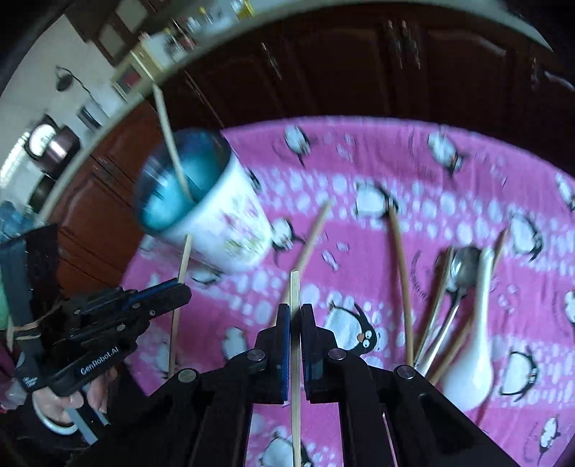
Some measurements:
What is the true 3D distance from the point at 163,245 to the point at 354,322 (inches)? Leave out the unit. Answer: 13.0
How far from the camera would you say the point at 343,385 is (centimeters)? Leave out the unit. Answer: 6.5
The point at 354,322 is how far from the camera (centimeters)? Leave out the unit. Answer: 18.5
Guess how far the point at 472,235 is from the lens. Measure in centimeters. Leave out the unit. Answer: 17.0
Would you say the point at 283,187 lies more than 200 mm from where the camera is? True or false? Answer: True.
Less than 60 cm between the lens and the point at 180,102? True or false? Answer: False.
